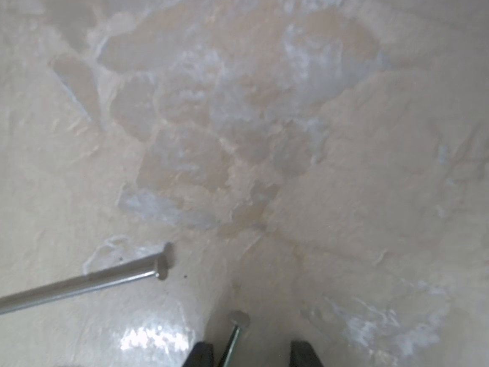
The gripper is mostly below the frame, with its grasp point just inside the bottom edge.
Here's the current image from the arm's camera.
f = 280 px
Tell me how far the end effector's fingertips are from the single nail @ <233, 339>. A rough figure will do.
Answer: 1 centimetre.
